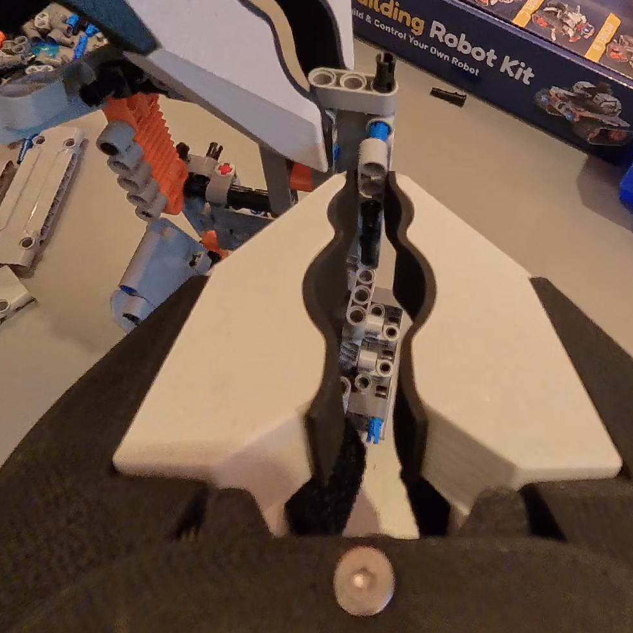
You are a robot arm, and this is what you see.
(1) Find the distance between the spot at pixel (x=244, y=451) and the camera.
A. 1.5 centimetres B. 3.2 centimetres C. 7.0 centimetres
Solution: C
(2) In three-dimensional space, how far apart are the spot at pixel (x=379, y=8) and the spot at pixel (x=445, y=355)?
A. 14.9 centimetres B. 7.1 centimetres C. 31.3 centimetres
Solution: C
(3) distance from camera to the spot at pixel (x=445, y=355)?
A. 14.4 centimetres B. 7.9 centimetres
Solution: B
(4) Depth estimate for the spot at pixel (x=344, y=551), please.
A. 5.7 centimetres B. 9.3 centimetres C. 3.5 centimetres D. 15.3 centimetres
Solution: A
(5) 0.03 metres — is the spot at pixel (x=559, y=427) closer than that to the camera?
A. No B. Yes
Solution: A
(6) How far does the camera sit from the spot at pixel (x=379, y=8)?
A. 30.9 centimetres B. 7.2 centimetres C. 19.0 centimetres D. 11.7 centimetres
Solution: A
